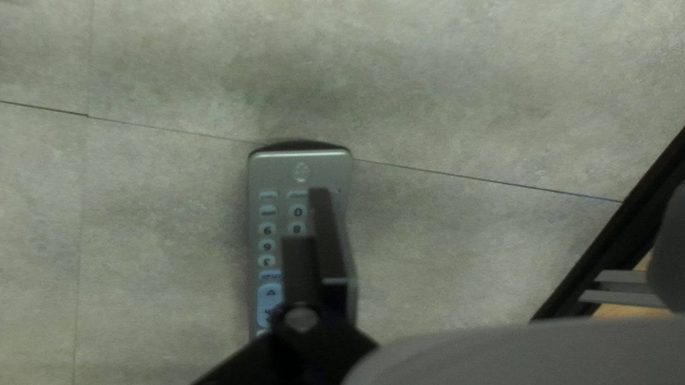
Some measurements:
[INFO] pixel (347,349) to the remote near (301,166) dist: 17.3 cm
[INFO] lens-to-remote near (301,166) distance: 26.6 cm
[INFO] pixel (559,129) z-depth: 31.1 cm
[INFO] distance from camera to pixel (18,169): 26.9 cm
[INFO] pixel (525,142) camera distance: 31.2 cm
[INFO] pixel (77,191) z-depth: 28.4 cm
